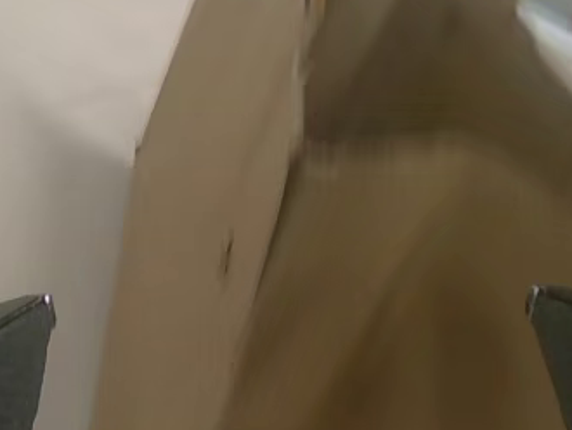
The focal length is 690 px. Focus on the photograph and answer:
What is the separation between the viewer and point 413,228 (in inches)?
4.70

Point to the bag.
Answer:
[373, 351]

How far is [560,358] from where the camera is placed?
0.10 metres

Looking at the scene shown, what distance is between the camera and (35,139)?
0.33 m

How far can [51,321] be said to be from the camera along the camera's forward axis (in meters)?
0.10
